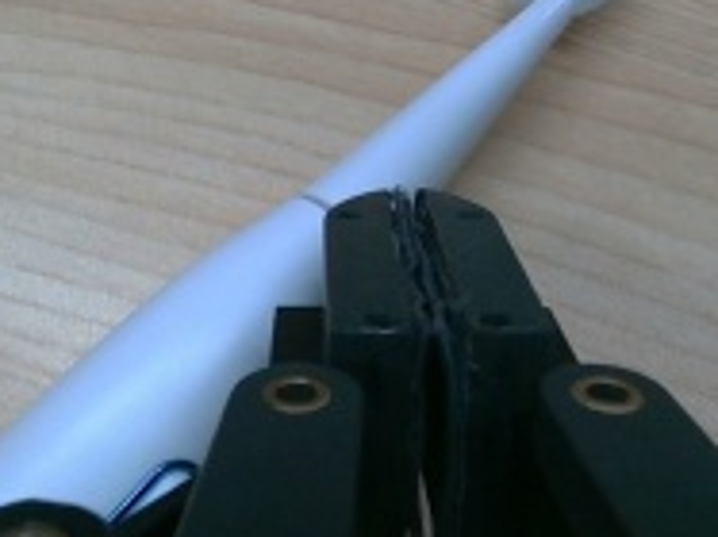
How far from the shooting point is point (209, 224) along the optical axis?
0.132m

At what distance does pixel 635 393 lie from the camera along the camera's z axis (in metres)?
0.071

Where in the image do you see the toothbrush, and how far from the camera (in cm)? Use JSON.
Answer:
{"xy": [424, 140], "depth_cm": 11.3}

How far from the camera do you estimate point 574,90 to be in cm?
14.1

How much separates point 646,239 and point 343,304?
68 mm

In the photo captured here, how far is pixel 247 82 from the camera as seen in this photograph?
0.143 metres

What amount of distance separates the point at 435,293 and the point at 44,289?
0.071 m

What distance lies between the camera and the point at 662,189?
0.434ft

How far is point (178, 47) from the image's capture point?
5.78 inches

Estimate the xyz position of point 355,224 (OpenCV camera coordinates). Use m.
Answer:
(-0.001, -0.005, 0.093)

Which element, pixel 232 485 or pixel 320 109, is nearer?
pixel 232 485

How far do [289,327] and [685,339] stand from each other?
6.4cm

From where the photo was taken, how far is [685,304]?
4.90 inches

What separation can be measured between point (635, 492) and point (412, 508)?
2.3 centimetres

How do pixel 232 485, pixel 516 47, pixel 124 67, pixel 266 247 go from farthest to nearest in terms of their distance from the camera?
pixel 124 67 → pixel 516 47 → pixel 266 247 → pixel 232 485

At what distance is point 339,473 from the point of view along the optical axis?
6.1cm

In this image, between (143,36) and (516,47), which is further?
(143,36)

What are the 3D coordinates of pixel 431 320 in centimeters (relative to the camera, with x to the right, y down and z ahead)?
(0.7, 0.5, 8.1)
